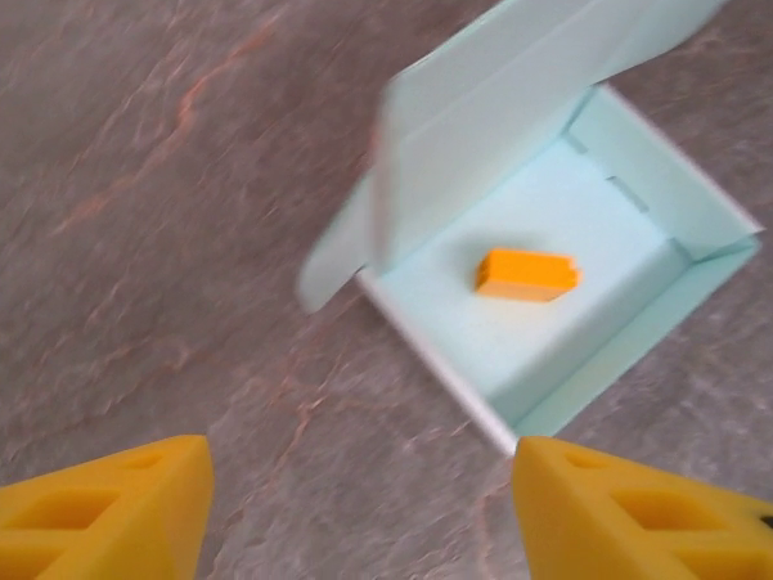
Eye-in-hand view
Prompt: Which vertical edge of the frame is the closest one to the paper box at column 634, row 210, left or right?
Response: right

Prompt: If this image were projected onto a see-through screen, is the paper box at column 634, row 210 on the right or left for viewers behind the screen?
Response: left

